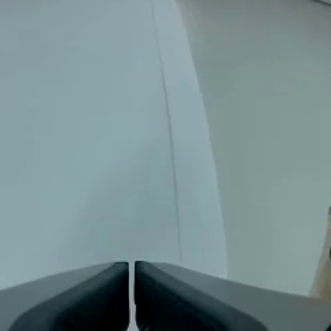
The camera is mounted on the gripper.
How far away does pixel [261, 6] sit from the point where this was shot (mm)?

1089 mm

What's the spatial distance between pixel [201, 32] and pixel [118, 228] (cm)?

92.3 cm

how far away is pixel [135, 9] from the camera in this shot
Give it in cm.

73.5 cm

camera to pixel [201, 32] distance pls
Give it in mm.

911 mm

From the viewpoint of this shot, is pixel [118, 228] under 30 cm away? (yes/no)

No

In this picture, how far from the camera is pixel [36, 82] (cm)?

57.1 cm

